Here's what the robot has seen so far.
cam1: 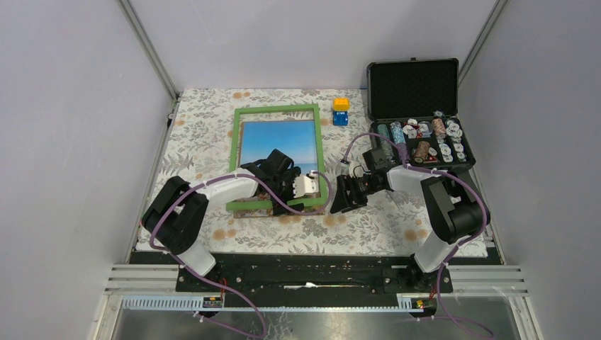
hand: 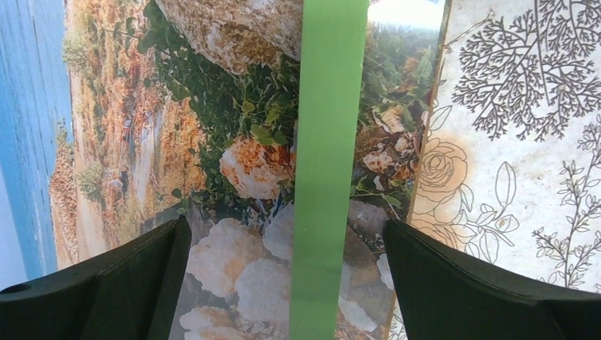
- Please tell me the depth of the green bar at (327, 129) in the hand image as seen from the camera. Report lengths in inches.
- 4.9 inches
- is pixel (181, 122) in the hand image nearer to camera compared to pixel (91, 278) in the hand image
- No
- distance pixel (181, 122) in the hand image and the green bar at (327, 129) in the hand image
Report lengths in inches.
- 2.8 inches
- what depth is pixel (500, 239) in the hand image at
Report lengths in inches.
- 6.3 inches
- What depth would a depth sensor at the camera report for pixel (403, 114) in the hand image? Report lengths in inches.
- 5.7 inches
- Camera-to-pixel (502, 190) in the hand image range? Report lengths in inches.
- 6.0 inches
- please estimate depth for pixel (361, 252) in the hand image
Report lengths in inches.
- 6.6 inches
